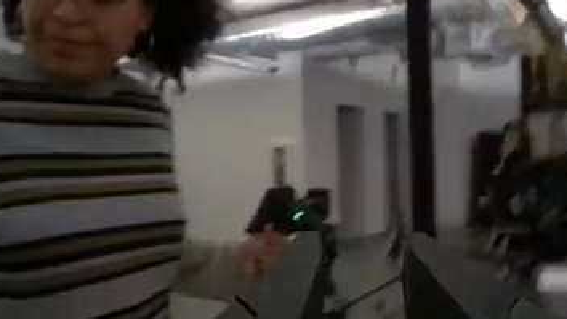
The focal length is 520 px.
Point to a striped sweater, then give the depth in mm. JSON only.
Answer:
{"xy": [37, 193], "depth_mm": 651}

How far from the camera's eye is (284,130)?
5.106m

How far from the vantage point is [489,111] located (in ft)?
15.888

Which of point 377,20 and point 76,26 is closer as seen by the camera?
point 76,26

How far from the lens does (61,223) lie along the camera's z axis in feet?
2.150

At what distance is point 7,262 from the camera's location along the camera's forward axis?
2.080 feet

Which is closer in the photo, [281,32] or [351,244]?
[281,32]

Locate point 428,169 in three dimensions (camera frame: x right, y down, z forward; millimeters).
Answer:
(251, 17, 878)

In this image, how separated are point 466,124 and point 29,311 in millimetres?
4710

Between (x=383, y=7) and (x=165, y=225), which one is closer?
(x=165, y=225)

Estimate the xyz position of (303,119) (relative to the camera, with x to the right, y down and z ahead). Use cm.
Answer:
(20.7, -39.3, 510.6)

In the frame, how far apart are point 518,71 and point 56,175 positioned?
497.4 centimetres

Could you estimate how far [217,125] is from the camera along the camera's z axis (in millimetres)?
5071

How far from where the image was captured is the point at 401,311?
3669 millimetres

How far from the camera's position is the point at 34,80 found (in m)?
0.678

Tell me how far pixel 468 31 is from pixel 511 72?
647mm

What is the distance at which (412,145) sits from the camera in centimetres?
88.3

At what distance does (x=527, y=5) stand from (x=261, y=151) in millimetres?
2838
